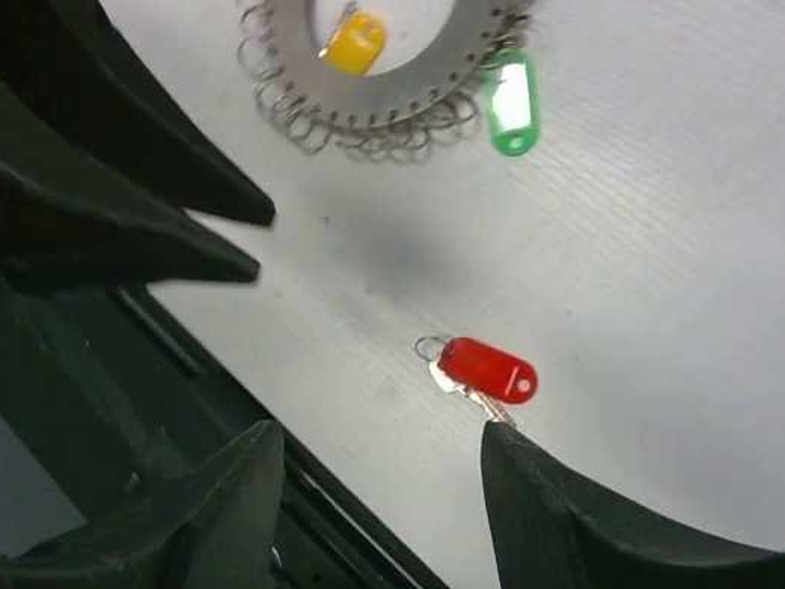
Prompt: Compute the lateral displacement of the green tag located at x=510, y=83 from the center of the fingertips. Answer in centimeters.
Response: 5.9 centimeters right

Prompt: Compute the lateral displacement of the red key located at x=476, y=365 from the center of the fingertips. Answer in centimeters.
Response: 4.4 centimeters right

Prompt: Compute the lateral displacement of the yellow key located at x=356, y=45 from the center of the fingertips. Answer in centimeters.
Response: 1.5 centimeters left

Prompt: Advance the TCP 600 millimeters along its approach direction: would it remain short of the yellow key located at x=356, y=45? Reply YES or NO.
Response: NO

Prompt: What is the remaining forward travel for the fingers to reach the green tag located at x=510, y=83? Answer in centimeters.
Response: Roughly 19.7 centimeters

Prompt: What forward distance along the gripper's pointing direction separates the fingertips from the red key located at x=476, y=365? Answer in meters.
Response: Roughly 0.102 meters

